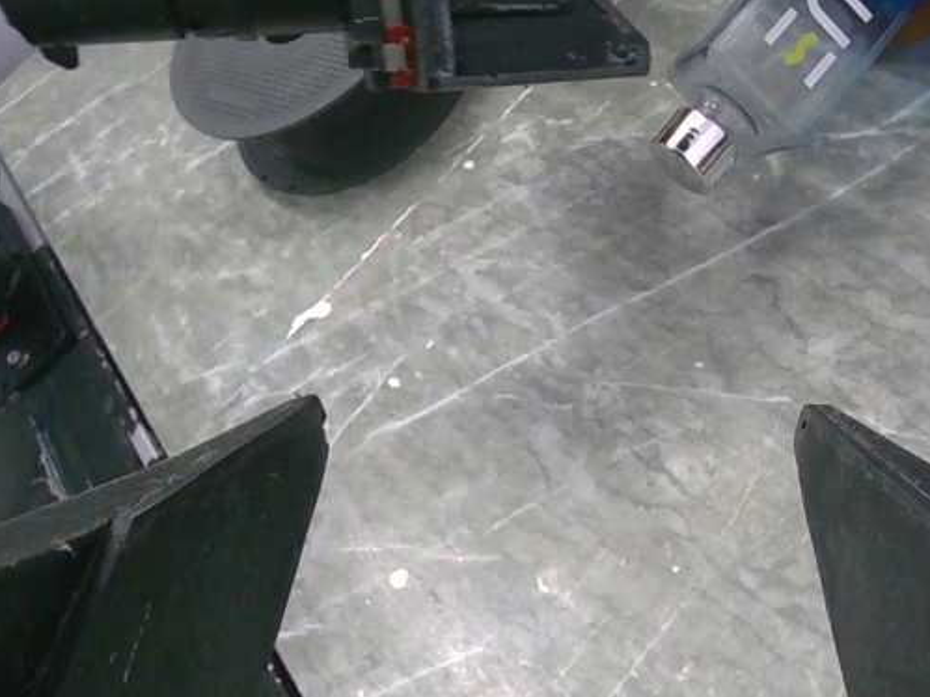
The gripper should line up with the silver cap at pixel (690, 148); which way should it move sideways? right
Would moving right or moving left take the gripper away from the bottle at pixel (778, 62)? left
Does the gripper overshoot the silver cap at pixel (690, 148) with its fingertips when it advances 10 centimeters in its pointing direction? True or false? false
